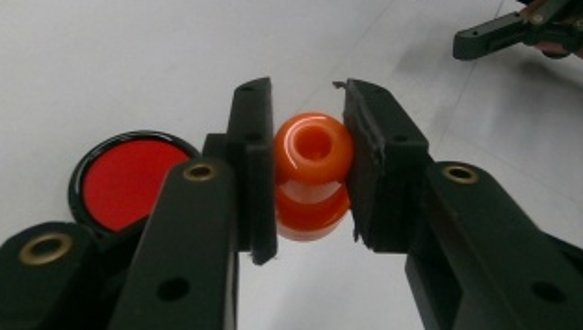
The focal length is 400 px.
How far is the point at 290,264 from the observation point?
0.672 ft

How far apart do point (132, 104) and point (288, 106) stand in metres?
0.10

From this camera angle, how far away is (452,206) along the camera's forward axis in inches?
2.72

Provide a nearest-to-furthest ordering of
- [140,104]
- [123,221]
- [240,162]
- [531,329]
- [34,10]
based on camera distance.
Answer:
[531,329] < [240,162] < [123,221] < [140,104] < [34,10]

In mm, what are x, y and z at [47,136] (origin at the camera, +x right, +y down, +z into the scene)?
(-134, -16, 215)

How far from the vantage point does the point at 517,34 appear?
25.2cm

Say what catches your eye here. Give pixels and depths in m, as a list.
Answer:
- orange stamp (312, 173): 0.100 m

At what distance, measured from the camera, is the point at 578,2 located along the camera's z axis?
25.0 centimetres

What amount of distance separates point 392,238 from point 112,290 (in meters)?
0.06

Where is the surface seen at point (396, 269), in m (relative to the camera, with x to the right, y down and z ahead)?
(0.055, 0.055, 0.217)

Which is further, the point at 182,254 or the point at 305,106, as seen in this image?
the point at 305,106

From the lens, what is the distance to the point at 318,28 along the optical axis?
1.080 feet

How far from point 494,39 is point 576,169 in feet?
0.41

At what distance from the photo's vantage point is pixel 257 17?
32.0 centimetres

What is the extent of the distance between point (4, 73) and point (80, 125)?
0.202 ft

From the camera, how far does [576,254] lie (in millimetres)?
69

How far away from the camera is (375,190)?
0.281 feet

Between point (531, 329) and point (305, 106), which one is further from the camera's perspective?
point (305, 106)
